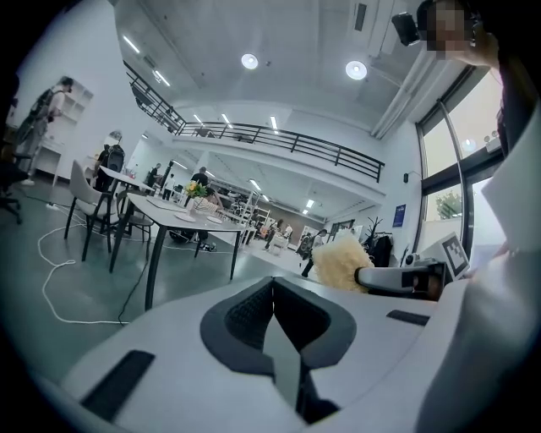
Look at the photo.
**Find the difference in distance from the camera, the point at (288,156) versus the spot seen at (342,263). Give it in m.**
3.00 meters

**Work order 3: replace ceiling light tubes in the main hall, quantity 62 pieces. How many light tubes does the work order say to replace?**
62 pieces

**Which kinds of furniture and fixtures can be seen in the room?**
Tables, chairs, shelves, ceiling lights, railing, windows

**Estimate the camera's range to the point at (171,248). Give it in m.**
1.61 meters

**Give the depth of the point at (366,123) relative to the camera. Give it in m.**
2.94 meters

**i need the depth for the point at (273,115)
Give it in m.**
4.50 meters

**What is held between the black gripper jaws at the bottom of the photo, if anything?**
Nothing

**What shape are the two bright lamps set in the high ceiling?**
They are round.

